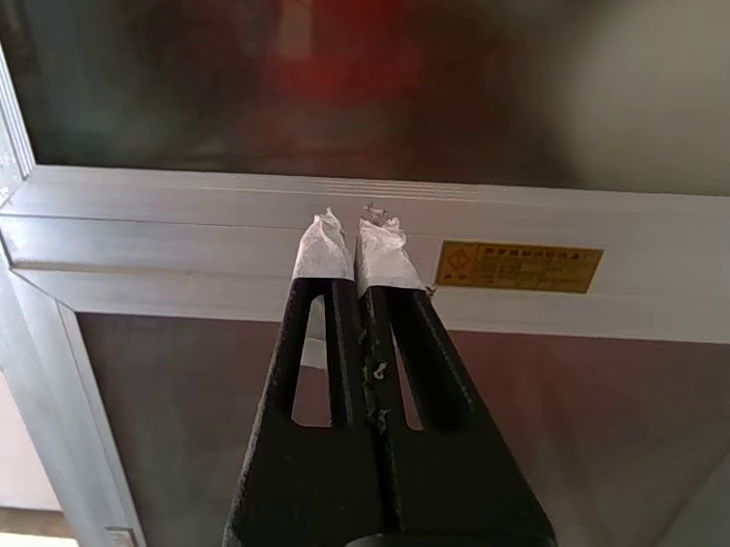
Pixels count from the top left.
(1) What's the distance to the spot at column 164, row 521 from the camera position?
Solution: 57.0 cm
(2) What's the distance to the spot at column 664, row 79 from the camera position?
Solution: 32.3 cm
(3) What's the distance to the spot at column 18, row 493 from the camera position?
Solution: 94.6 cm
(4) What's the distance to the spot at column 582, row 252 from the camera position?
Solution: 36.5 cm
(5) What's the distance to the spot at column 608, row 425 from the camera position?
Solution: 47.7 cm
